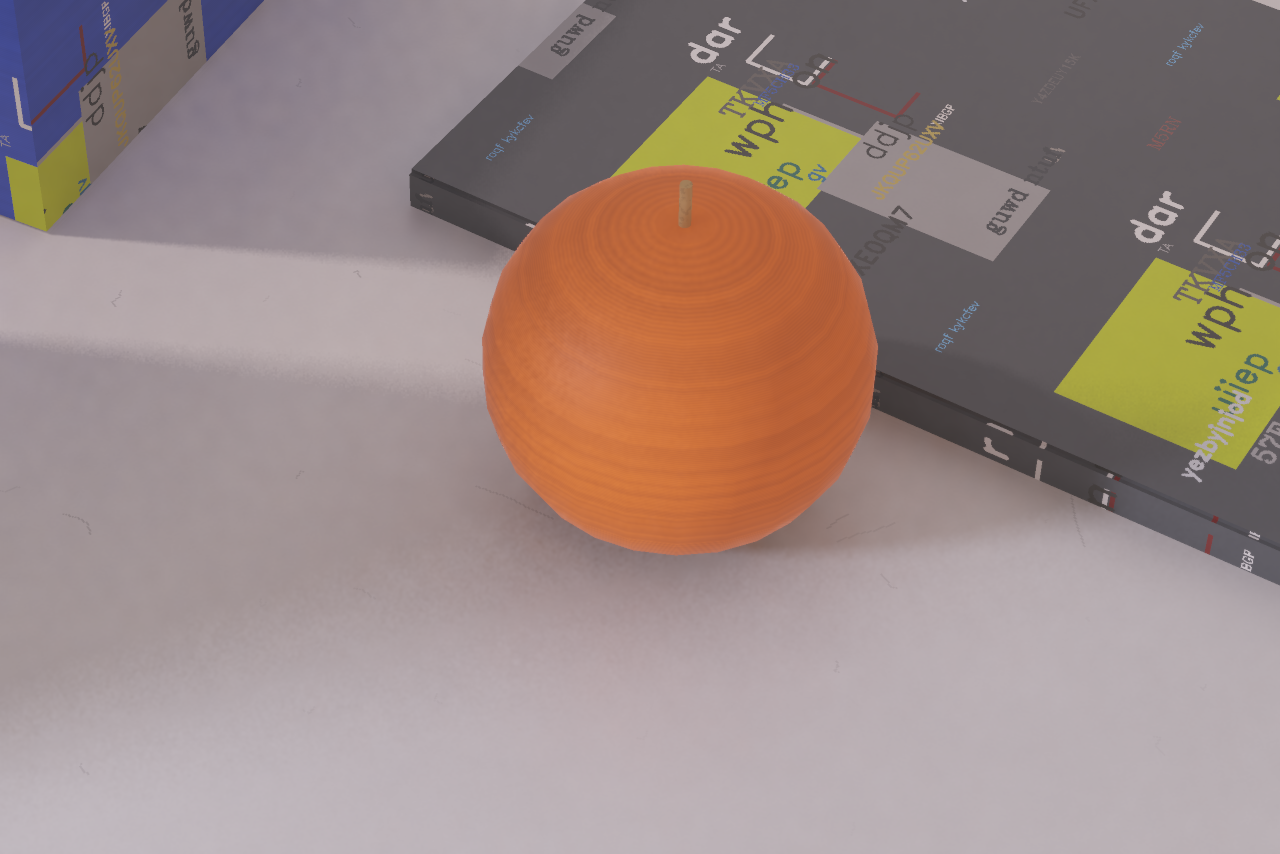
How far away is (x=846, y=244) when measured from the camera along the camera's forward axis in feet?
2.404

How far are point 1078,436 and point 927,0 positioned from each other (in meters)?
0.148

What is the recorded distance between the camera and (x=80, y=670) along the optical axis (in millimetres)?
655

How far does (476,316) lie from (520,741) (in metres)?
0.121

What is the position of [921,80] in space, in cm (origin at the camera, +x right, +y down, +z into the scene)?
(6.6, -8.1, 77.3)

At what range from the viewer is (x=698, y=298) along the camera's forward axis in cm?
63.2

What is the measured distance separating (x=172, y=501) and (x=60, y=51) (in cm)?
10.8

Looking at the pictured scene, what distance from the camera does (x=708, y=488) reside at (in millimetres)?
638

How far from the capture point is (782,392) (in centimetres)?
63.4

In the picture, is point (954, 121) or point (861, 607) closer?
point (861, 607)

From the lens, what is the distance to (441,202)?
2.453 feet

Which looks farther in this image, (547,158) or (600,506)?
(547,158)

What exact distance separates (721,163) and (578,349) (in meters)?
0.129

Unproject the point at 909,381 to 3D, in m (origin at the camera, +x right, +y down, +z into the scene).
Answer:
(0.057, -0.010, 0.702)

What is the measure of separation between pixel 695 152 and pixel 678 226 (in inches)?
4.52

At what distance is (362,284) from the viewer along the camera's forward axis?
0.736 m

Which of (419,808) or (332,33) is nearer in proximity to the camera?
(419,808)

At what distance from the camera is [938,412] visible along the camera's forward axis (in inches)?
27.60

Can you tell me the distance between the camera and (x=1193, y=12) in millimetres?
793

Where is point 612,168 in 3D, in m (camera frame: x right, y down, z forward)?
(-0.006, -0.059, 0.749)

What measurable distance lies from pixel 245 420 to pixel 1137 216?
0.204 m
